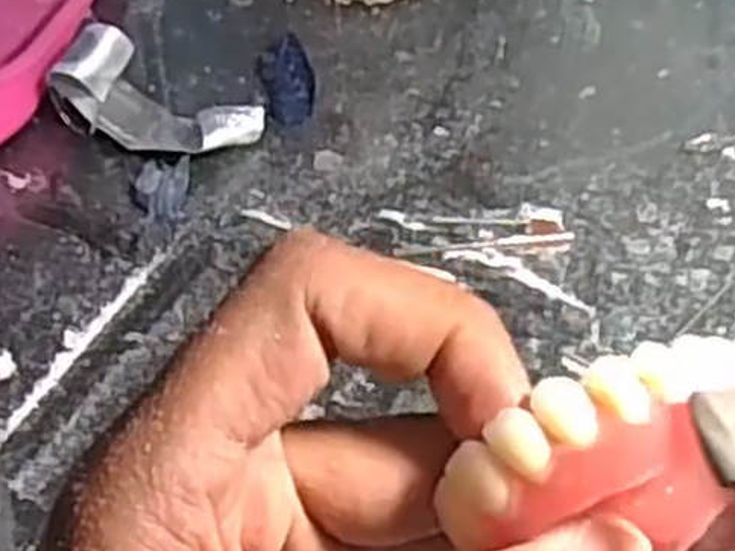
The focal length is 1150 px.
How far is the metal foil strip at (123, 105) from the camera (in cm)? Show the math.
Opposite edges: (71, 44), (255, 144)
Actual span ≈ 7.4 cm
Apparent span = √((255 - 71)² + (144 - 44)²) = 209 px
Distance = focal length × actual span / apparent span = 1150 × 7.4 / 209 = 40.7 cm
